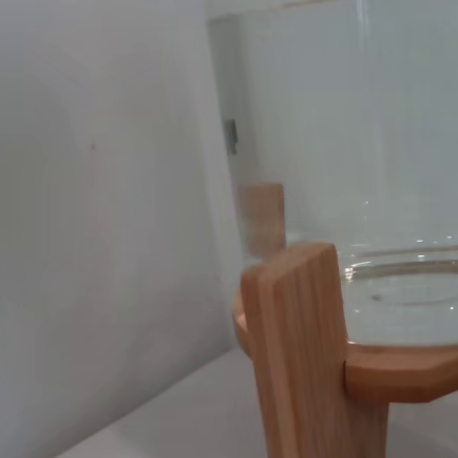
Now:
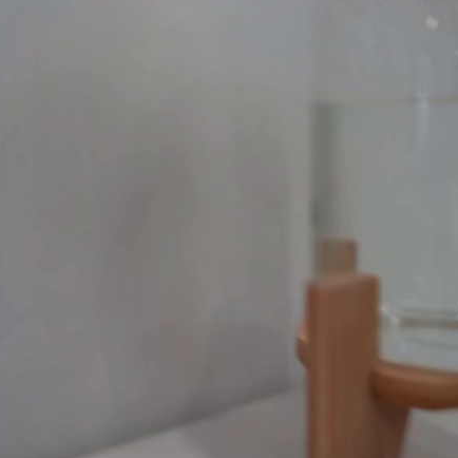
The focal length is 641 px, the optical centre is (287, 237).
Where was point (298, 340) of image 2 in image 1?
[235, 322]
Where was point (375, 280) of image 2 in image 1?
[331, 250]
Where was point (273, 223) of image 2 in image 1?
[176, 162]
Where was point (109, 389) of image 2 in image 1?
[11, 403]
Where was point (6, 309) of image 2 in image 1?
out of view
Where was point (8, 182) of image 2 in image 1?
out of view
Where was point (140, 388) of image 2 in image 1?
[51, 391]
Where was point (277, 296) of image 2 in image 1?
[195, 246]
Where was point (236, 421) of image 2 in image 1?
[175, 401]
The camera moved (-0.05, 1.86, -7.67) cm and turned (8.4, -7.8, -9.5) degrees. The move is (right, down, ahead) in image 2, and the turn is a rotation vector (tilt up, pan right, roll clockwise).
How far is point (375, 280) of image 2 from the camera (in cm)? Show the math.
In image 1: (331, 250)
Lens distortion: small
With the camera's turn undone = (331, 250) rotated by (-8.4, 7.8, 9.5) degrees = (410, 361)
Disparity in y = 361 - 280 = 81 px
Pixels from centre = 361 - 237 = 124 px
Depth = (focal length * move down - pixels from centre * move ahead) / disparity = (641 * 1.86 - 124 * (-7.67)) / 81 = (1192.26 - (-951.08)) / 81 = 2143.34 / 81 = 26.5 cm
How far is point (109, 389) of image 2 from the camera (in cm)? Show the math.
In image 1: (11, 403)
Lens distortion: small
With the camera's turn undone = (11, 403) rotated by (-8.4, 7.8, 9.5) degrees = (69, 455)
Disparity in y = 455 - 389 = 66 px
Pixels from centre = 455 - 237 = 218 px
Depth = (focal length * move down - pixels from centre * move ahead) / disparity = (641 * 1.86 - 218 * (-7.67)) / 66 = (1192.26 - (-1672.06)) / 66 = 2864.32 / 66 = 43.4 cm
